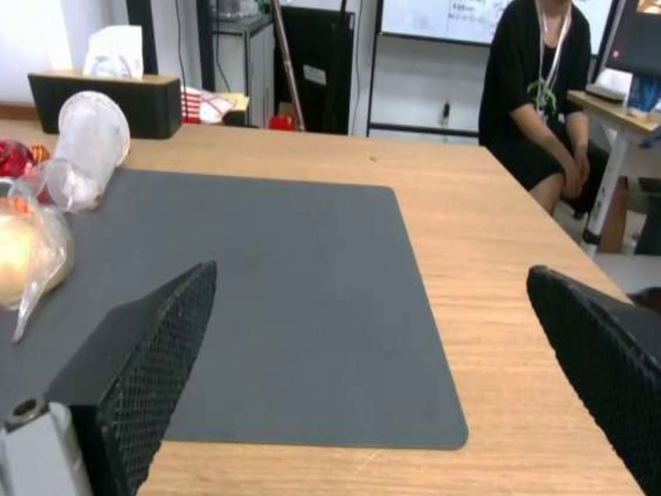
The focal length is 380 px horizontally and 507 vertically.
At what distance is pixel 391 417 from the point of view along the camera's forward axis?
0.28 metres

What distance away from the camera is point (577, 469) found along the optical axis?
0.25 m

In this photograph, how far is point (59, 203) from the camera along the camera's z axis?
17.09 inches

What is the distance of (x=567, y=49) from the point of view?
1.66 metres

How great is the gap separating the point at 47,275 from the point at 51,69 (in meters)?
0.56

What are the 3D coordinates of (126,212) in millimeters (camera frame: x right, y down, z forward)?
(-264, -34, 495)

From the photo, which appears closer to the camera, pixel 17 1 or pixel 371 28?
pixel 17 1

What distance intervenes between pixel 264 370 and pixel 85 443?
0.817 ft

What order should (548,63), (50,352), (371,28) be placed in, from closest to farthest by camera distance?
1. (50,352)
2. (548,63)
3. (371,28)

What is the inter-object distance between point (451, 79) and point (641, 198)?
1.72 m

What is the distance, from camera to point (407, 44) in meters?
2.75

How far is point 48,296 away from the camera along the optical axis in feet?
1.18

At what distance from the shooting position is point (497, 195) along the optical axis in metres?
0.62

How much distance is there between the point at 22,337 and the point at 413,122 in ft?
9.52

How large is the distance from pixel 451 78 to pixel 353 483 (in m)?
2.96

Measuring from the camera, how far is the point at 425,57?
2.79 m

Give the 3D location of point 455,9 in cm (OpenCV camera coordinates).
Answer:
(79.3, -112.8, 238.0)

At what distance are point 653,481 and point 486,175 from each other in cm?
67.2

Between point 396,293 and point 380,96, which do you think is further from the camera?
point 380,96

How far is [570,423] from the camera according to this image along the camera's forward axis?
280 millimetres

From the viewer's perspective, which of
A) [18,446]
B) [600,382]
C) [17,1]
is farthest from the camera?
[17,1]

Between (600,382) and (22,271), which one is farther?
(22,271)

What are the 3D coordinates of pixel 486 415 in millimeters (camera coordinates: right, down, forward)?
(119, 96, 283)
